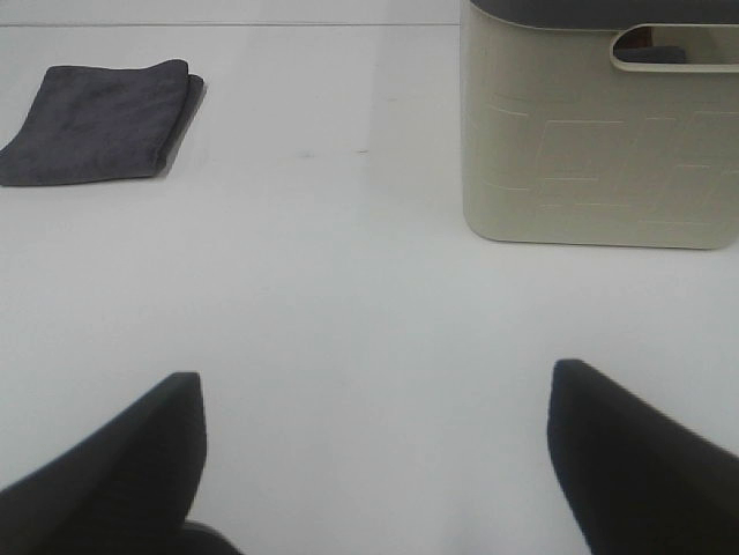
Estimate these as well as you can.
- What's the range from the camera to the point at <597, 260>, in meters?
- 0.458 m, roughly.
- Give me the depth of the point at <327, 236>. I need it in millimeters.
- The point at <327, 236> sits about 488 mm away.
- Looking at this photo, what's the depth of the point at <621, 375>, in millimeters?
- Somewhere near 391 mm.
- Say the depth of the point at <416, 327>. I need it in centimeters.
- About 42.3 cm from the camera.
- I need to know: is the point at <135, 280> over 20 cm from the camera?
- yes
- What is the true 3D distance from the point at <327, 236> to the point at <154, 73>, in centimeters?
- Looks like 29.6 cm.
